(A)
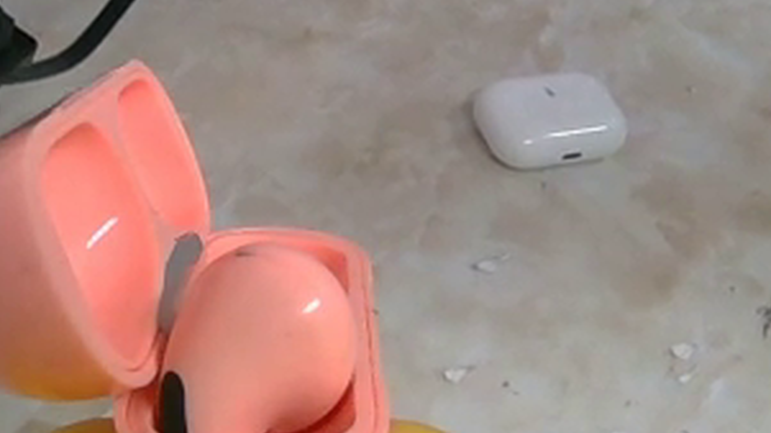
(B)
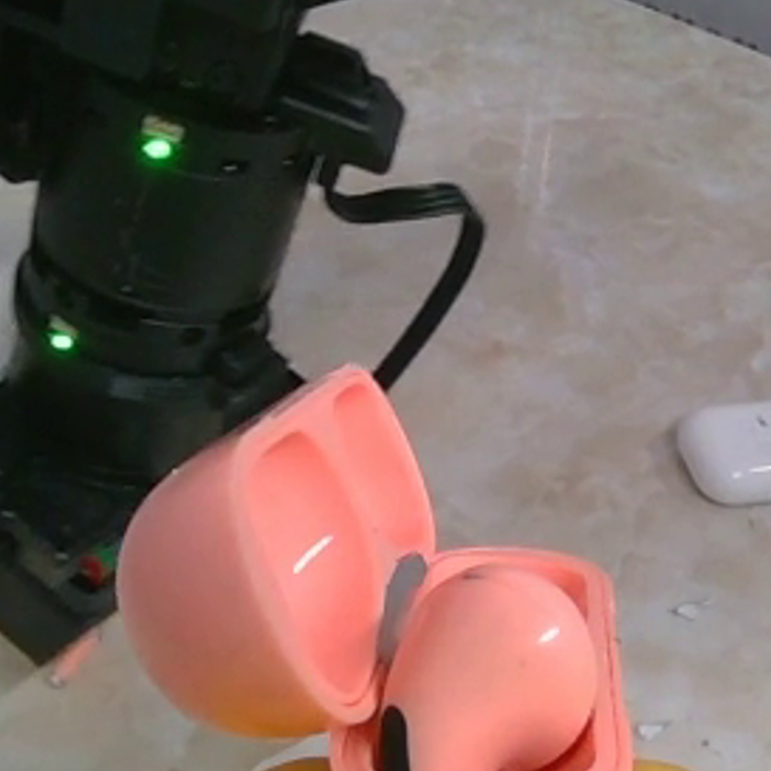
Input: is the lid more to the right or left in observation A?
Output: Left
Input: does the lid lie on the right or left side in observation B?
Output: Left
